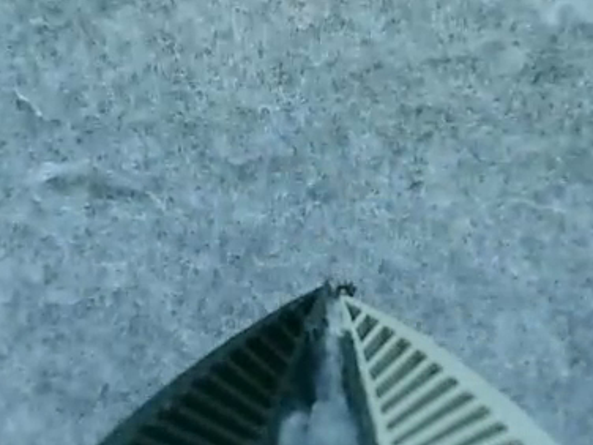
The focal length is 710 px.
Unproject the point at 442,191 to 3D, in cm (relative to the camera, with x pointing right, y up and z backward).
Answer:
(2.9, 0.6, -13.8)

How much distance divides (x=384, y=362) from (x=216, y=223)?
0.169ft

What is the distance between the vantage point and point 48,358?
15.2cm

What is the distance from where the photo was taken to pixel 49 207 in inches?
6.06

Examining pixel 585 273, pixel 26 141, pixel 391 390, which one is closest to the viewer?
pixel 391 390

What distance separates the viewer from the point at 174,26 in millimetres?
151

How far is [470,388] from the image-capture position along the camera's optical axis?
0.100 m

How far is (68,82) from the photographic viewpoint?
0.507ft

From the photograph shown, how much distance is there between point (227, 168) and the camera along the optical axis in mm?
147

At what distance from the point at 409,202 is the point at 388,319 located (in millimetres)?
28

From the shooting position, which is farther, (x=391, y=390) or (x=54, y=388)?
(x=54, y=388)

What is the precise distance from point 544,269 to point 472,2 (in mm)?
55

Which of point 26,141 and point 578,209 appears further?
point 26,141

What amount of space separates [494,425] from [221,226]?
2.85 inches

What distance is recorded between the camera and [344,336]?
0.123 m

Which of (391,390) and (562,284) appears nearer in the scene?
(391,390)

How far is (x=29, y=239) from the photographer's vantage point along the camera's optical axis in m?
0.154

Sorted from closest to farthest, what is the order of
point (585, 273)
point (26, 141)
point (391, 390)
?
1. point (391, 390)
2. point (585, 273)
3. point (26, 141)

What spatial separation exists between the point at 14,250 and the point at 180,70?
5.1cm

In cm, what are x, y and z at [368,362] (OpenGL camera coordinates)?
(1.1, -2.2, -11.2)

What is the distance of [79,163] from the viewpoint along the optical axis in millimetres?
153

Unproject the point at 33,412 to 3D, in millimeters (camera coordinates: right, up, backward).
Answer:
(-53, -39, -152)
